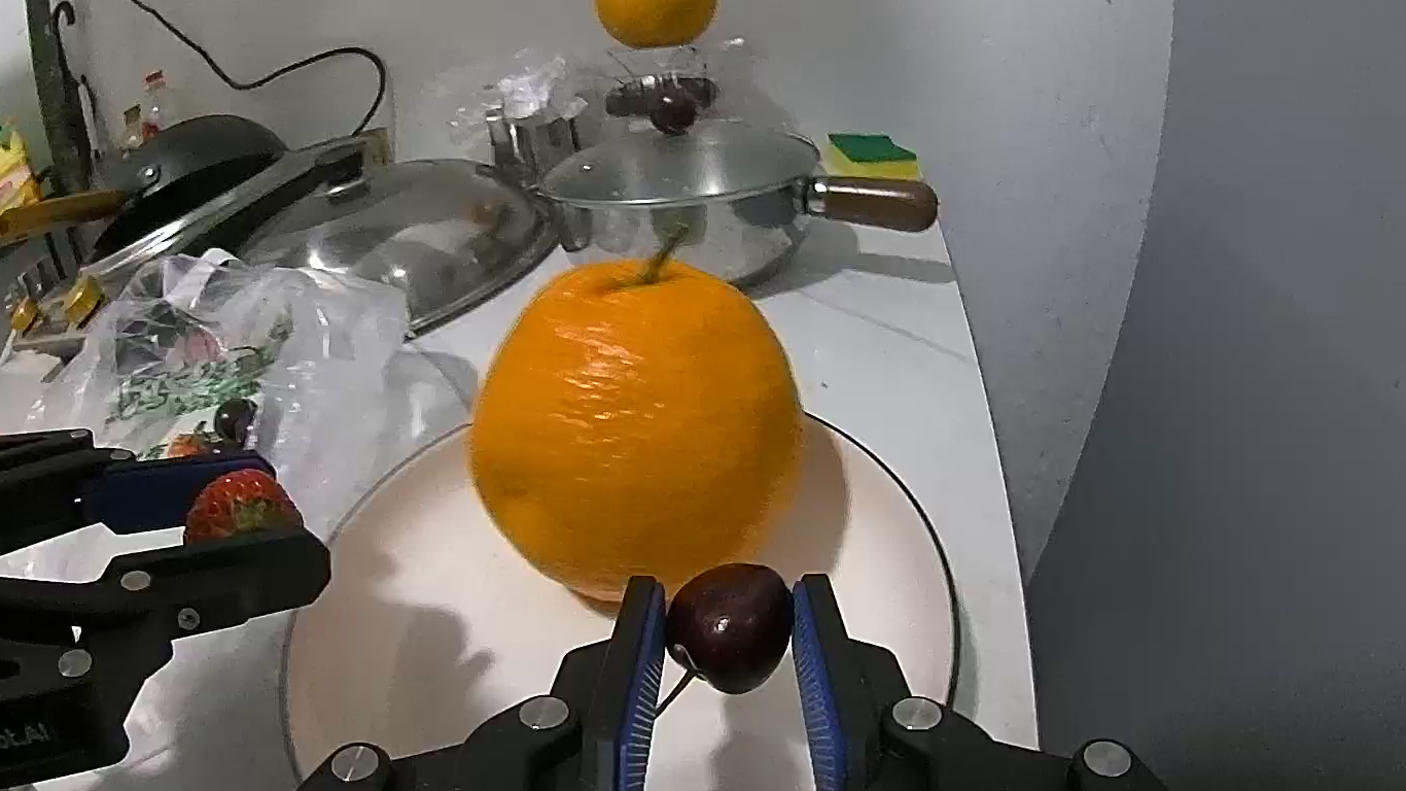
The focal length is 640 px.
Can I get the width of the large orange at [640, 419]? around 7.9 cm
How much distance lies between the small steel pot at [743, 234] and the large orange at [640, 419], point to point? around 20.9 cm
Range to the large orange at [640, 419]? around 13.6 cm
